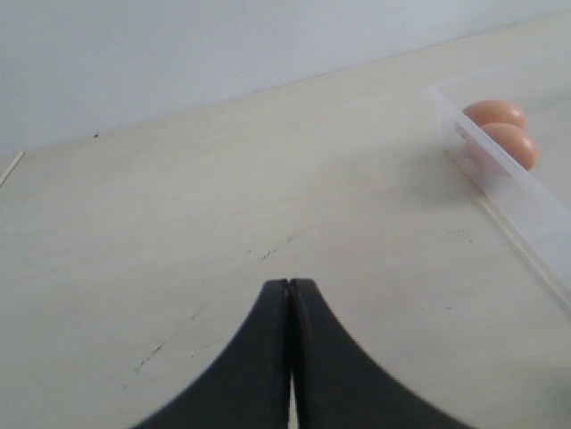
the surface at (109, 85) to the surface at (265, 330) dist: 62.5 centimetres
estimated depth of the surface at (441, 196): 38.5 centimetres
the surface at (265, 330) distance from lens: 8.9 centimetres
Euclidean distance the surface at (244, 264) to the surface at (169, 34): 38.3 centimetres
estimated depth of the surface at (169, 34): 60.4 centimetres
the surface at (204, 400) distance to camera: 6.6 centimetres
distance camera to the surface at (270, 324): 9.1 centimetres
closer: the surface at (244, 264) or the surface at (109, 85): the surface at (244, 264)
